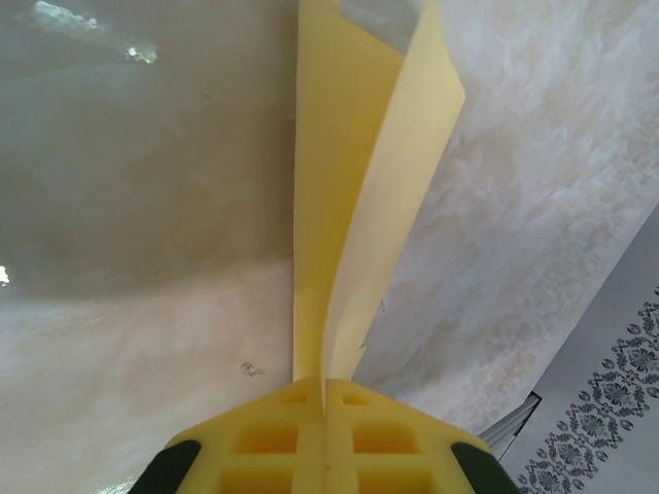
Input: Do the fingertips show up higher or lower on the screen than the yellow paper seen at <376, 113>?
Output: lower
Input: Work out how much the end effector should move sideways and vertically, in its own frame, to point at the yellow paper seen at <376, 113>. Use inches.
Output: 0.5 inches to the right, 2.3 inches up
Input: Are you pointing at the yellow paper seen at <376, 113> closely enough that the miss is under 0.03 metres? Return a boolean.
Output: false
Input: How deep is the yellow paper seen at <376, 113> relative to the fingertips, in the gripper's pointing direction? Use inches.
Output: ~1.7 inches
